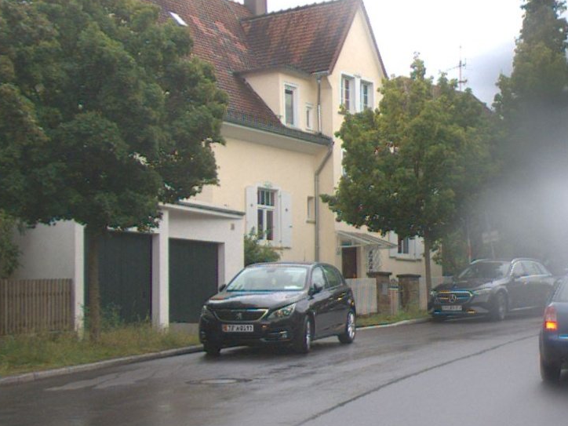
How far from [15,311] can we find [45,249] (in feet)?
8.71

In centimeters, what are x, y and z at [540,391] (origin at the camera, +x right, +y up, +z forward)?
(304, -202, 1481)

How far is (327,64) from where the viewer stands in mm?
40657

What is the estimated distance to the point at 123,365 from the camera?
19400 mm

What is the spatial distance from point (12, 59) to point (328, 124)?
82.0ft

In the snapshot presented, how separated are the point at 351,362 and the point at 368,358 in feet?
1.68

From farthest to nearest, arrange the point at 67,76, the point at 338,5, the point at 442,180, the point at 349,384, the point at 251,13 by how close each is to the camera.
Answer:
the point at 251,13 > the point at 338,5 > the point at 442,180 > the point at 67,76 > the point at 349,384

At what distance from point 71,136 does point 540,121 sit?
23.4 m

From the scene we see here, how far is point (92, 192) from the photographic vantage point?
21.1 meters

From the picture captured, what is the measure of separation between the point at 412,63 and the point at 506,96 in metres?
7.41

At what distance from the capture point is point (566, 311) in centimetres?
1462

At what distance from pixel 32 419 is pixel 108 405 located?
3.53 ft

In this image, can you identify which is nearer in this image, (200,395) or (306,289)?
(200,395)

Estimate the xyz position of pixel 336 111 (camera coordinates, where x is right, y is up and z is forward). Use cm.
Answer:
(170, 308, 4073)

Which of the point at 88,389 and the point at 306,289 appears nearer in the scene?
the point at 88,389

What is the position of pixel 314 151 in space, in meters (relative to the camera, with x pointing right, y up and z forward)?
(0.96, 1.86, 40.35)

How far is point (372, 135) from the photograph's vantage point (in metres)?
33.8

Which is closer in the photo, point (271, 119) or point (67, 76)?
point (67, 76)

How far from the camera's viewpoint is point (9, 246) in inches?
1053

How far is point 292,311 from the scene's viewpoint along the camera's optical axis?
20703 millimetres

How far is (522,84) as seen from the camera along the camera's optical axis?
4077 cm

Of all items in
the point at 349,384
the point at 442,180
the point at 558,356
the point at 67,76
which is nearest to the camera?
the point at 558,356

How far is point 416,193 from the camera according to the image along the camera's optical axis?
33370 millimetres
